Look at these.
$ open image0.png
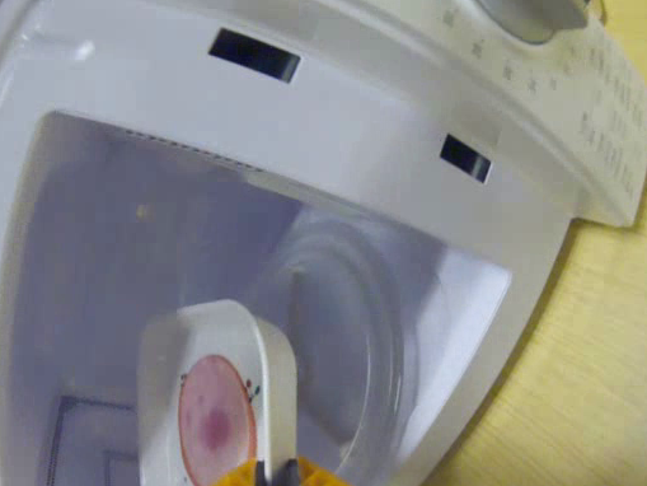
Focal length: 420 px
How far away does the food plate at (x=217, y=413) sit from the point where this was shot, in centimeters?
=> 16.3 centimeters
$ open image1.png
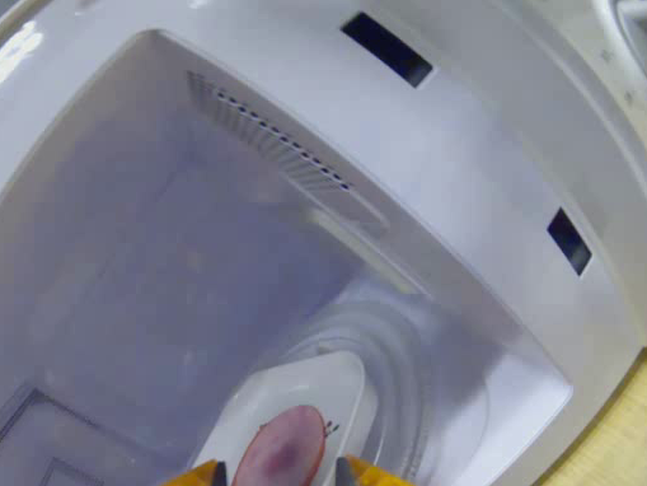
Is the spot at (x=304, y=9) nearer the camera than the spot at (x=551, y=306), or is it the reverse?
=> the spot at (x=304, y=9)
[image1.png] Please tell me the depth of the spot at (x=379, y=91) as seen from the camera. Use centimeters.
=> 9.1 centimeters
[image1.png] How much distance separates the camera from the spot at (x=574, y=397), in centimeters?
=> 12.5 centimeters
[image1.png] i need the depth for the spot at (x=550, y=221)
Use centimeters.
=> 10.8 centimeters
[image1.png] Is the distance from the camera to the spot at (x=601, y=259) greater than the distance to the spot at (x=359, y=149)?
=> yes
